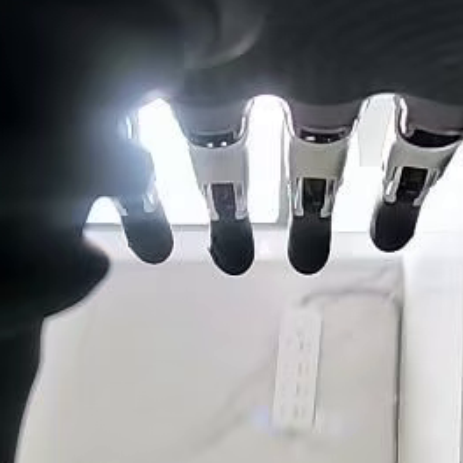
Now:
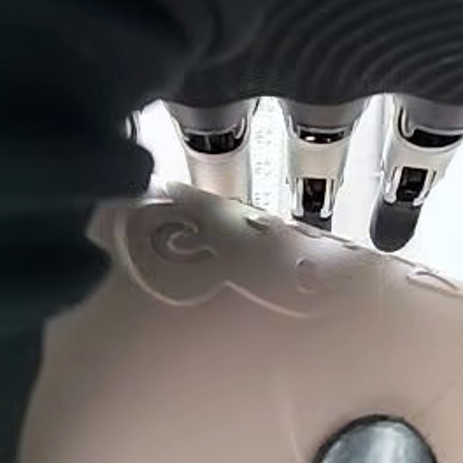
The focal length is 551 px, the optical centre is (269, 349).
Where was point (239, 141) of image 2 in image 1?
on the gripper
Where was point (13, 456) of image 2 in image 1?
on the gripper
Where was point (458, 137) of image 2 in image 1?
on the gripper
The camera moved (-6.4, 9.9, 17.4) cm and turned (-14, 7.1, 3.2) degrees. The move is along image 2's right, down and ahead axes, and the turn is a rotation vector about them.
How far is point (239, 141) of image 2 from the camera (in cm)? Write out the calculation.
Match in image 1: it moves with the camera, so can't triangulate
Estimated depth: about 12.1 cm
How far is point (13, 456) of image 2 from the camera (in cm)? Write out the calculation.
Match in image 1: it moves with the camera, so can't triangulate
Estimated depth: about 6.8 cm
